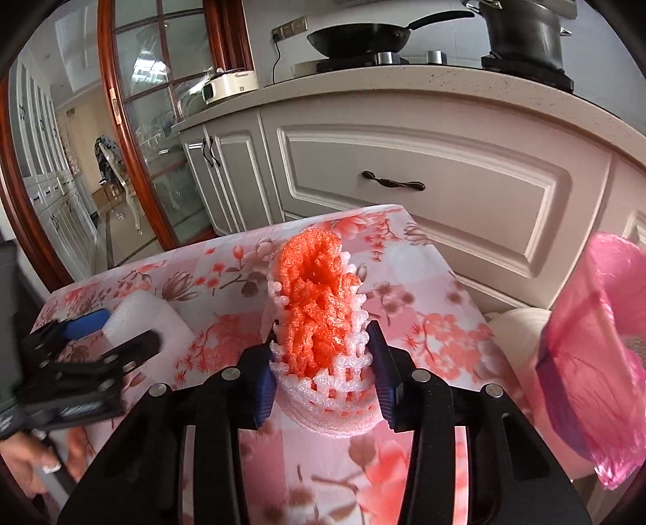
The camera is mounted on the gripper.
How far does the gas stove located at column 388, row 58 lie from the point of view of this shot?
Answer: 0.347 m
